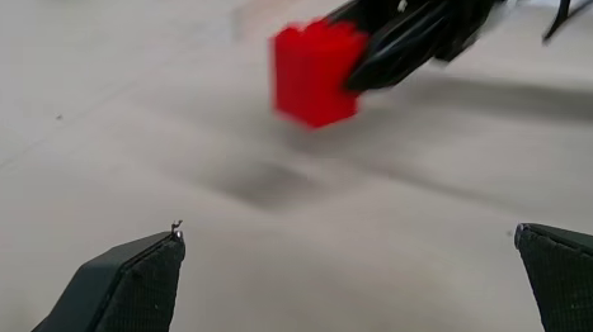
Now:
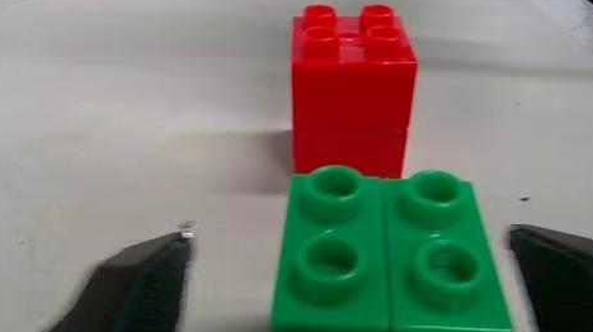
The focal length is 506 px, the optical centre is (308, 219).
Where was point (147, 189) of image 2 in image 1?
[303, 196]
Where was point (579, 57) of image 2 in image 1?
out of view
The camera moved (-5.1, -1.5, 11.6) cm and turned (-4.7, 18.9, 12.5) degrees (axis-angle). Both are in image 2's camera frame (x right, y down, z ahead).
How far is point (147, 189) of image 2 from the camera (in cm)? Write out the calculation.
Same point in image 1: (303, 196)
Lens distortion: small
Without the rotation = (303, 196) rotated by (4.7, -18.9, -12.5) degrees = (120, 172)
Disparity in x = 120 − 147 = -27 px
Pixels from centre = 120 − 308 = -188 px
Depth = (focal length × move right − pixels from centre × move ahead) / disparity = (506 × (-5.1) − (-188) × 11.6) / (-27) = (-2580.6 − (-2180.8)) / (-27) = -399.8 / (-27) = 14.8 cm
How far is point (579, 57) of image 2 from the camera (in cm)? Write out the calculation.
Same point in image 1: out of view, so can't triangulate
Depth ≈ 21.0 cm
